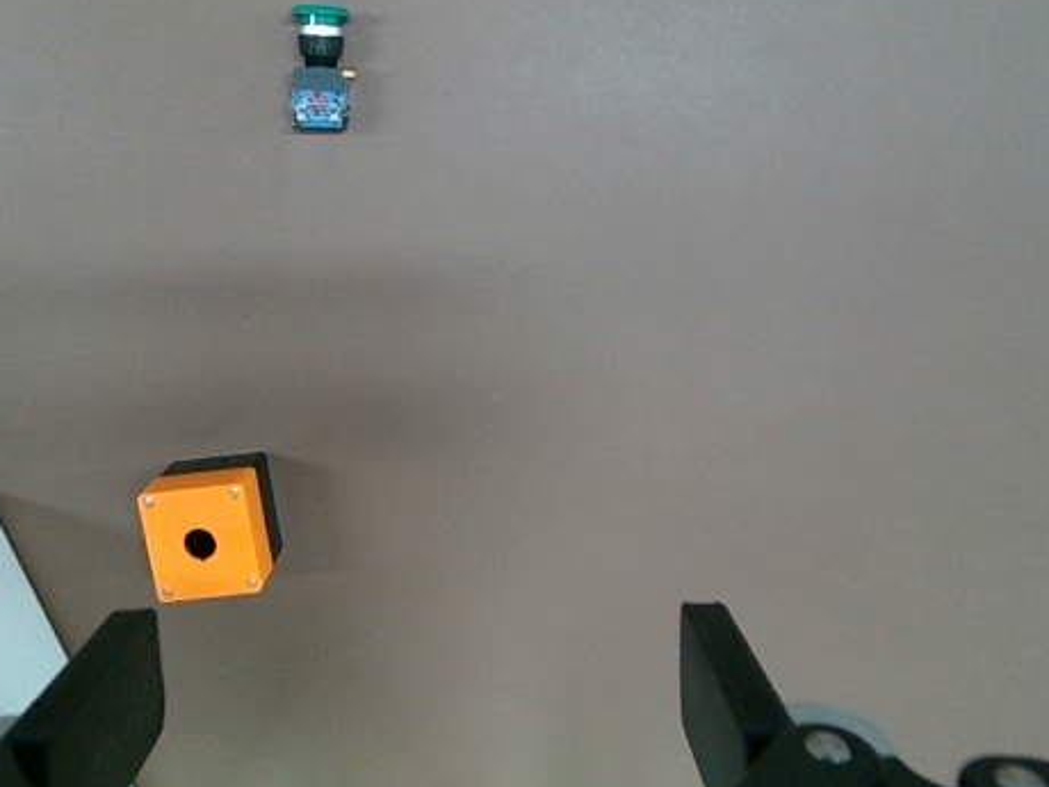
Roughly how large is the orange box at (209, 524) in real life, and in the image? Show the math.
Real span ≈ 9.6 cm
Edges: (199, 458), (221, 593)
Span in pixels = √((221 − 199)² + (593 − 458)²) = 137 px
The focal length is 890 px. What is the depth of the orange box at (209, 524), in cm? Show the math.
Depth = focal length × real span ÷ span in pixels = 890 × 9.6 ÷ 137 = 62.4 cm
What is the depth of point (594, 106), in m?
0.594
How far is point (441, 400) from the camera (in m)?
0.635
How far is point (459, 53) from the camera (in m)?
0.589
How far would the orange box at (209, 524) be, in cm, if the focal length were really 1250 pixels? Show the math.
Depth = focal length × real span ÷ span in pixels = 1250 × 9.6 ÷ 137 = 87.6 cm
